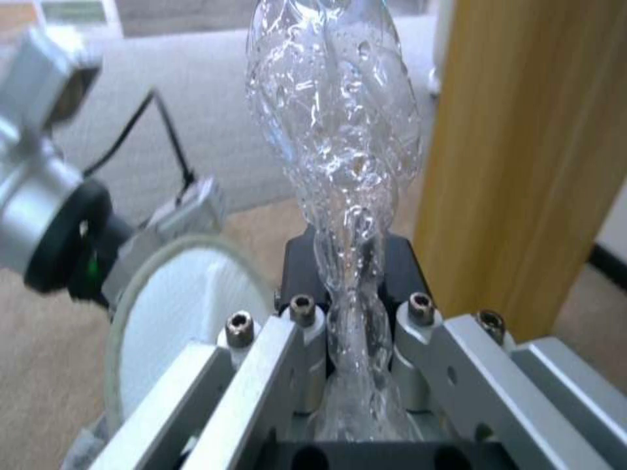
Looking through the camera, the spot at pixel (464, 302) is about 526 millimeters away.
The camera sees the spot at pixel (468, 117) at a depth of 365 millimeters.
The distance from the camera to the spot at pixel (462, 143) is 380 millimeters.
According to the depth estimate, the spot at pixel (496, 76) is 355 millimeters from the camera.
